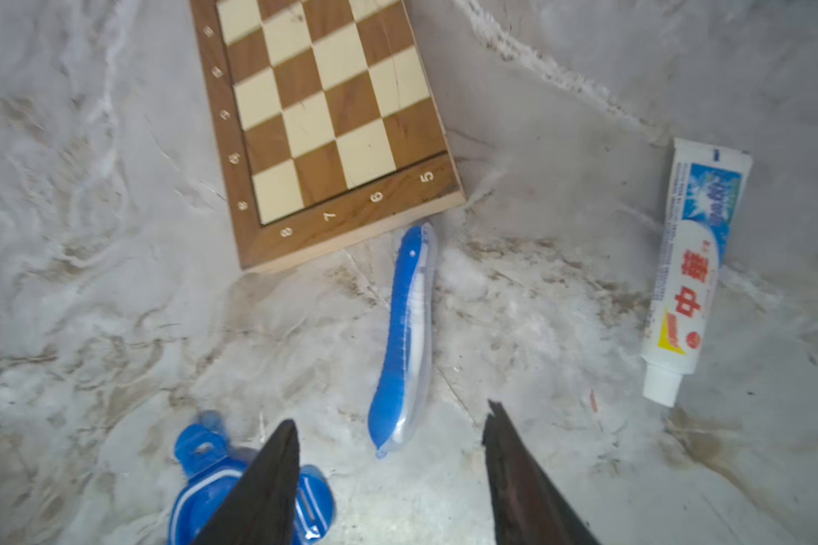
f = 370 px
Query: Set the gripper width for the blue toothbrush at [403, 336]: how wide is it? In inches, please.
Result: Approx. 0.9 inches
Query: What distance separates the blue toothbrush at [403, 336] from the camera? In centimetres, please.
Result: Approx. 18.2 centimetres
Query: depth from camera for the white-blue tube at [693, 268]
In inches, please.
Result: Approx. 5.8 inches
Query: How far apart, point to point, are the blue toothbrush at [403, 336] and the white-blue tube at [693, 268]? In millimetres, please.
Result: Approx. 125 millimetres
